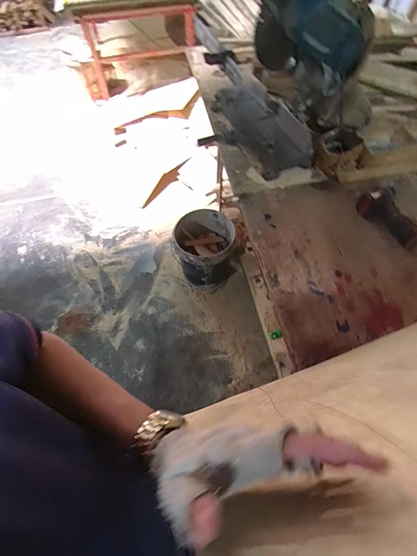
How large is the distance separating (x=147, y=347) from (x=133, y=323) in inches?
5.54

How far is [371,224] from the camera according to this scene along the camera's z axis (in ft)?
2.849

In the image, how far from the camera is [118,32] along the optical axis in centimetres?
227.8

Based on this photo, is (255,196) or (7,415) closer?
(7,415)

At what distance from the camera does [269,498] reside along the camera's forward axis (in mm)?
271

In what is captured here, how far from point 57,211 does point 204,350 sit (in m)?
1.260

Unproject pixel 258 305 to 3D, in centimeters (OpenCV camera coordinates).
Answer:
(21.9, 11.9, 136.8)

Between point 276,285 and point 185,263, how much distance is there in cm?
71.7

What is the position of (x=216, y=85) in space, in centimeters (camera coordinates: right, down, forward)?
(3.0, -75.4, 123.6)

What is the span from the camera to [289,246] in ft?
2.819

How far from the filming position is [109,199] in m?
1.955

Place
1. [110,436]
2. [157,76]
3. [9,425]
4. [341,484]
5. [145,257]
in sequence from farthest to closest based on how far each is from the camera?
1. [157,76]
2. [145,257]
3. [110,436]
4. [341,484]
5. [9,425]

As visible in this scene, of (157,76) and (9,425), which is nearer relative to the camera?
(9,425)

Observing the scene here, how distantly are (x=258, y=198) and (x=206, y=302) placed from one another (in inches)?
29.91

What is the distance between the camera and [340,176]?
943 mm

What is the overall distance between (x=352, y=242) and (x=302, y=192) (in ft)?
0.713

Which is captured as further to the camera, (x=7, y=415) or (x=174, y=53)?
(x=174, y=53)

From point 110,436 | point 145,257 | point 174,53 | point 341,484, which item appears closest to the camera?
point 341,484

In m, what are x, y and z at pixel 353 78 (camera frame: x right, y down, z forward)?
(0.426, -0.585, 0.925)

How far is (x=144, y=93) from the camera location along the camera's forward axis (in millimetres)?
2246

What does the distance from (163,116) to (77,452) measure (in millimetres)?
2127

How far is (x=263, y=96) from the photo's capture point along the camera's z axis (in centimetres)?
105.2

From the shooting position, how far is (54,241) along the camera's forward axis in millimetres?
1816
